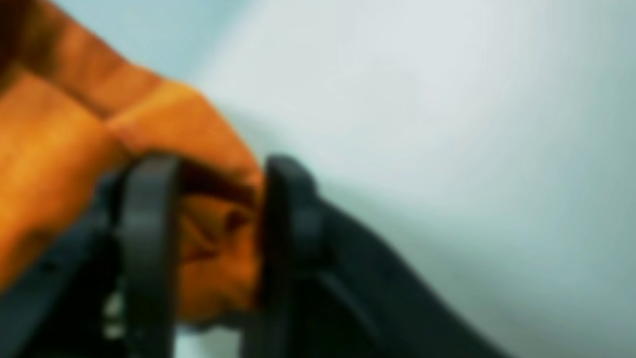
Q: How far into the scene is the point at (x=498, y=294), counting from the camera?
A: I'd say 119 millimetres.
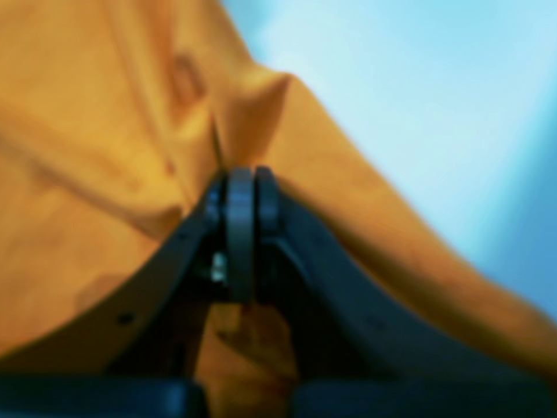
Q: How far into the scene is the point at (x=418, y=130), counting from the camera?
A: I'd say 113 millimetres.
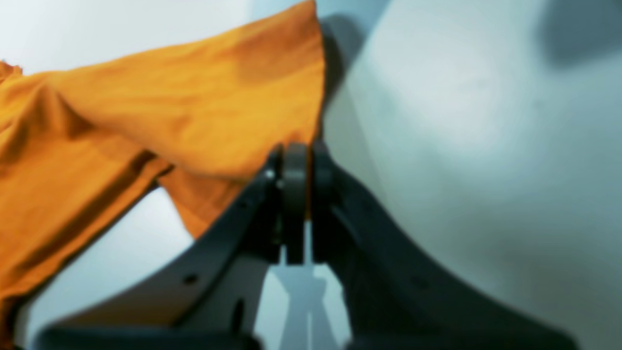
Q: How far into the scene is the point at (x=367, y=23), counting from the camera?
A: I'd say 229 millimetres.
